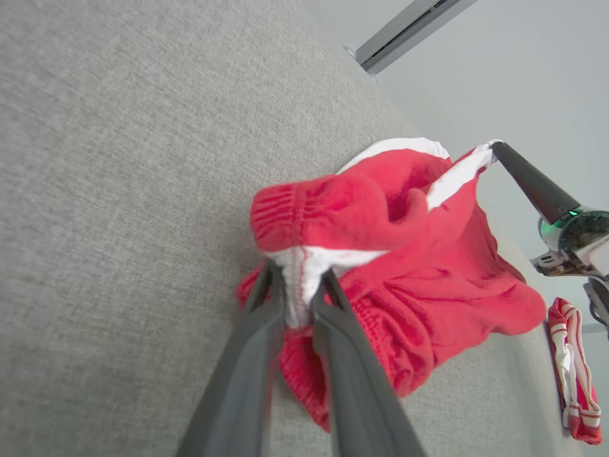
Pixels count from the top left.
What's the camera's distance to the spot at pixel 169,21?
14.3 cm
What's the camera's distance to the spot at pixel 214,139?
13.7 cm
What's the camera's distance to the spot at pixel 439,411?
18.8 cm
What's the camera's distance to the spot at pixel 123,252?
9.7 cm
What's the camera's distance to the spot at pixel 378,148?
23.8 cm
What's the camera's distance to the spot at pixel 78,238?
9.0 cm
